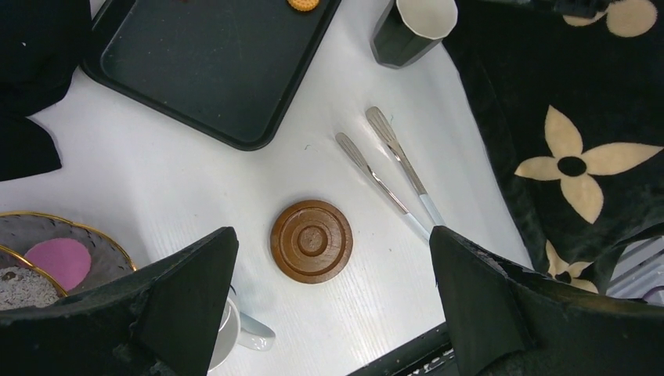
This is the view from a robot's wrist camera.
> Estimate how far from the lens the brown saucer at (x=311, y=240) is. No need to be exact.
~18 in
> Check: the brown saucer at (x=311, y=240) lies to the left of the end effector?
Yes
